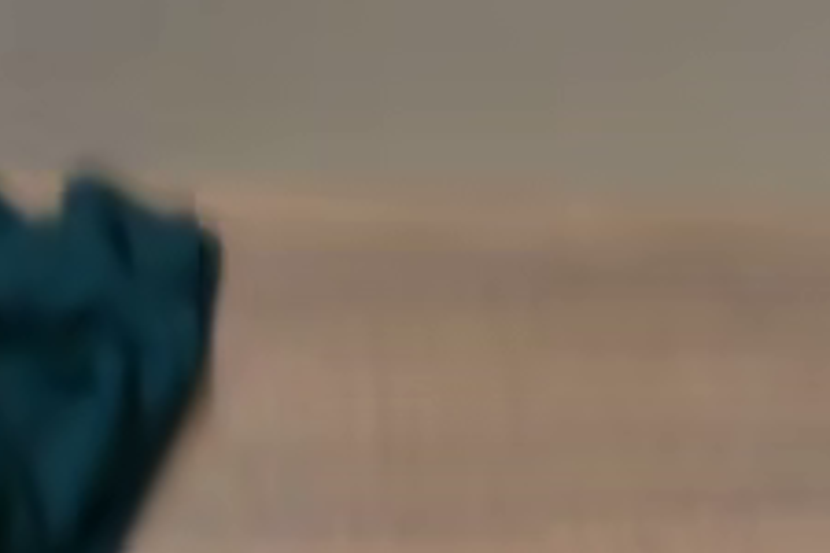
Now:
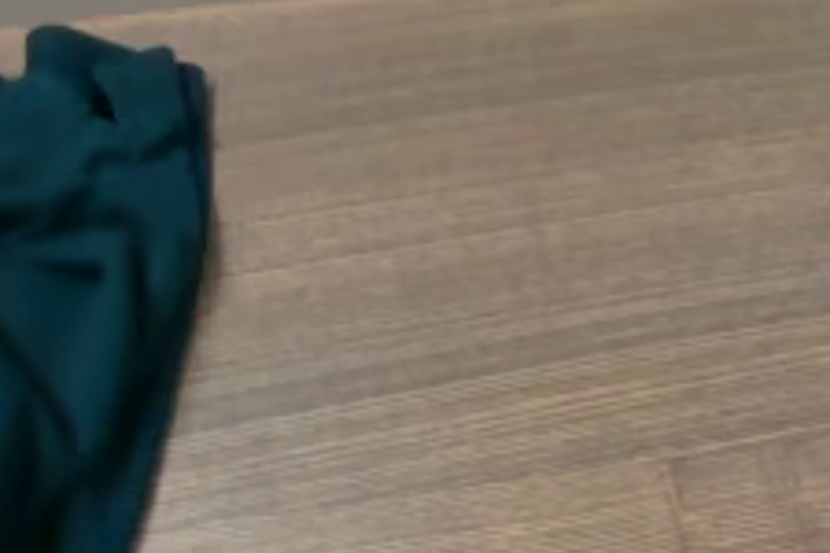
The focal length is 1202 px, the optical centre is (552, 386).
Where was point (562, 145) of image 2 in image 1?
[547, 341]
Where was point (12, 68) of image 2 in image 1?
[42, 213]
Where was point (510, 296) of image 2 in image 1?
[484, 461]
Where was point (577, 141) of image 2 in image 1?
[561, 340]
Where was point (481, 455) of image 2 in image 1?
out of view
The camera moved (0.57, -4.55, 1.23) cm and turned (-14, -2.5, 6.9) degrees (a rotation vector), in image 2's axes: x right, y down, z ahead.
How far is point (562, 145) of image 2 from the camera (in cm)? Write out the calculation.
Same point in image 1: (547, 341)
Lens distortion: small
Without the rotation = (547, 341) rotated by (14, 2.5, -6.9) degrees = (577, 36)
Disparity in y = 36 - 145 = -109 px
Pixels from centre = 36 - 386 = -350 px
Depth = (focal length * move down - pixels from centre * move ahead) / disparity = (1202 * (-4.55) - (-350) * 1.23) / (-109) = (-5469.1 - (-430.5)) / (-109) = -5038.6 / (-109) = 46.2 cm
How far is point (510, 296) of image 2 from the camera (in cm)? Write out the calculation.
Same point in image 1: (484, 461)
Lens distortion: small
Without the rotation = (484, 461) rotated by (14, 2.5, -6.9) degrees = (528, 170)
Disparity in y = 170 - 296 = -126 px
Pixels from centre = 170 - 386 = -216 px
Depth = (focal length * move down - pixels from centre * move ahead) / disparity = (1202 * (-4.55) - (-216) * 1.23) / (-126) = (-5469.1 - (-265.68)) / (-126) = -5203.42 / (-126) = 41.3 cm
